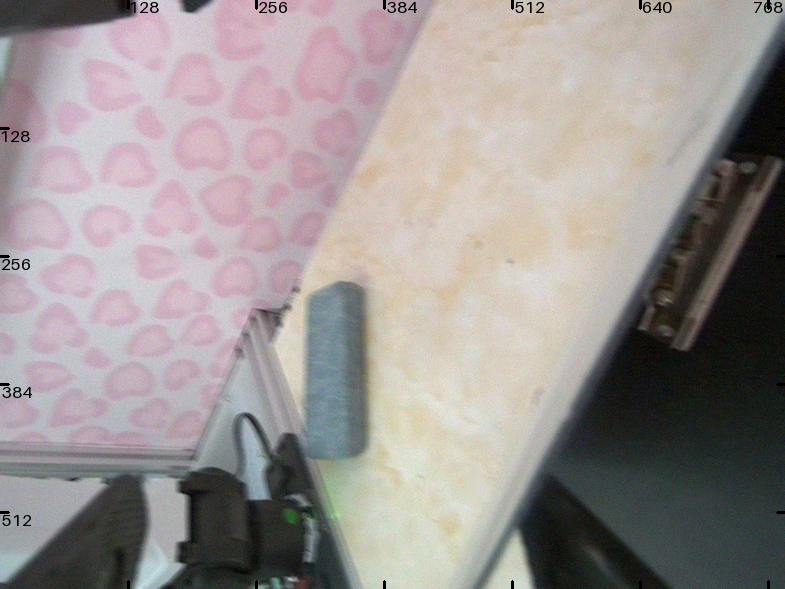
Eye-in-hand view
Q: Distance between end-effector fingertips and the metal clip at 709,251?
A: 9.7 inches
